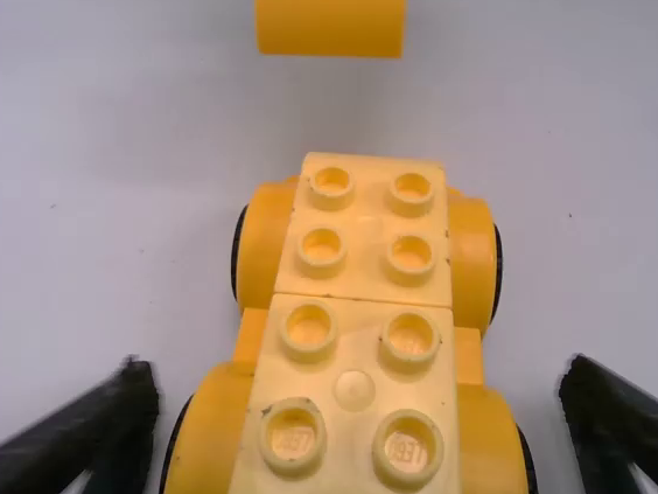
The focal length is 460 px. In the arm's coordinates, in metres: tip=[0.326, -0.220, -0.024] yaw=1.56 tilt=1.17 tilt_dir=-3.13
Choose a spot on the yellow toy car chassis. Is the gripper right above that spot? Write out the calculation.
Yellow toy car chassis: at (474, 439)
Where the gripper would land: (350, 387)
Gap right in the picture ~ 0.020 m
Gap up in the picture ~ -0.015 m
Picture right, in the arm's axes = (cos(yaw), sin(yaw)) = (cos(1.56), sin(1.56)) = (0.011, 1.000)
Picture up, in the arm's axes = (-sin(yaw), cos(yaw)) = (-1.000, 0.011)
Move = gap right * picture right + gap up * picture up = 0.020 * (0.011, 1.000) + (-0.015) * (-1.000, 0.011) = (0.015, 0.020) m
Target = tip + move = (0.326, -0.220) + (0.015, 0.020) = (0.341, -0.200) m
Distance to move = sqrt(0.015**2 + 0.020**2) = 0.025 m
Lined up (within 0.02 m)? 0.025 >= 0.02, so no
